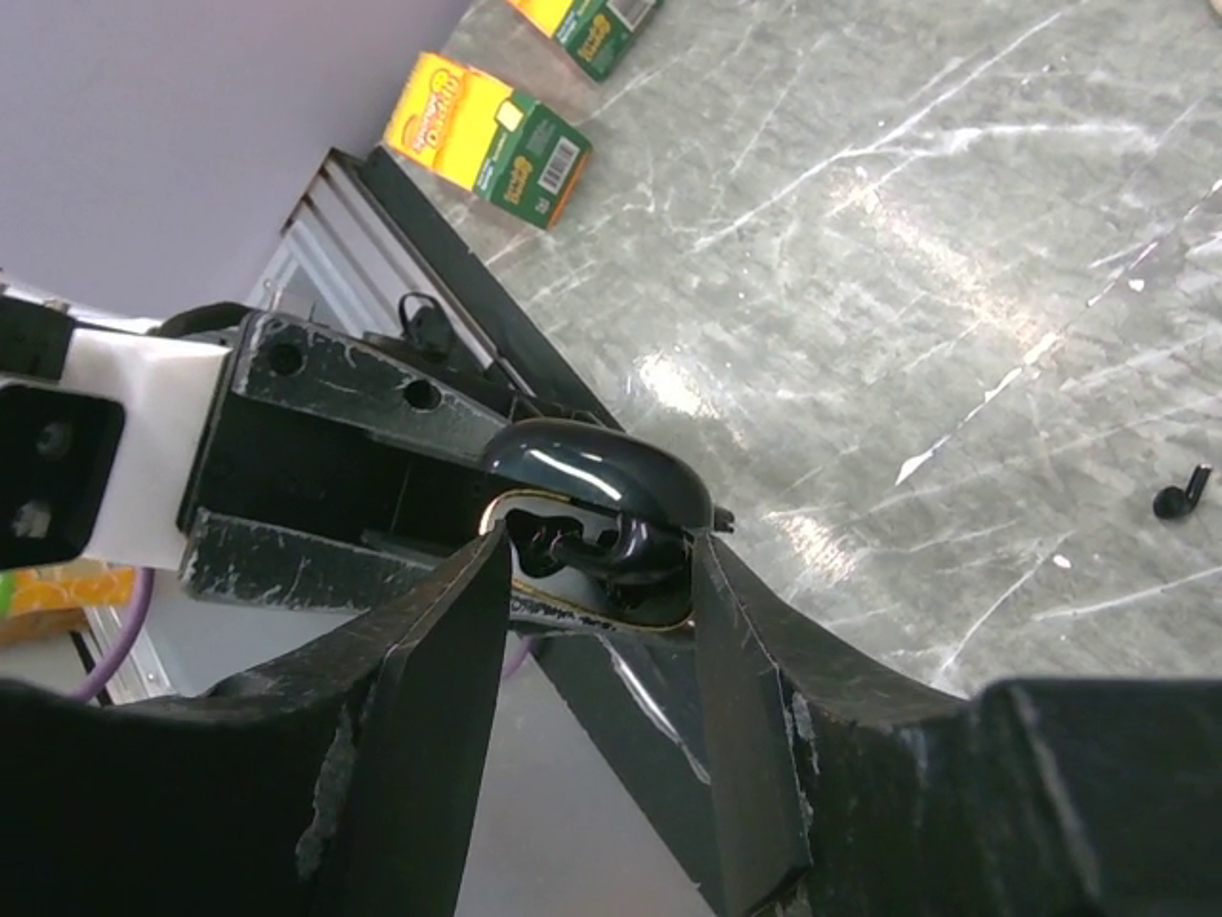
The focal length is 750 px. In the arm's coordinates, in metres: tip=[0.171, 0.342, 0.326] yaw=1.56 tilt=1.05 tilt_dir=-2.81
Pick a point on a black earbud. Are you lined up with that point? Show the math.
Black earbud: pixel (1177, 501)
Going straight down, the gripper lands at: (628, 545)
Gap right in the picture ≈ 0.122 m
Gap up in the picture ≈ 0.013 m
Picture right, in the arm's axes = (cos(yaw), sin(yaw)) = (cos(1.56), sin(1.56)) = (0.011, 1.000)
Picture up, in the arm's axes = (-sin(yaw), cos(yaw)) = (-1.000, 0.011)
Move = gap right × picture right + gap up × picture up = 0.122 × (0.011, 1.000) + 0.013 × (-1.000, 0.011) = (-0.012, 0.122) m
New position = tip + move = (0.171, 0.342) + (-0.012, 0.122) = (0.159, 0.464) m
Distance to move = √((-0.012)² + 0.122²) = 0.123 m
Lined up (within 0.02 m)? 0.123 ≥ 0.02, so no
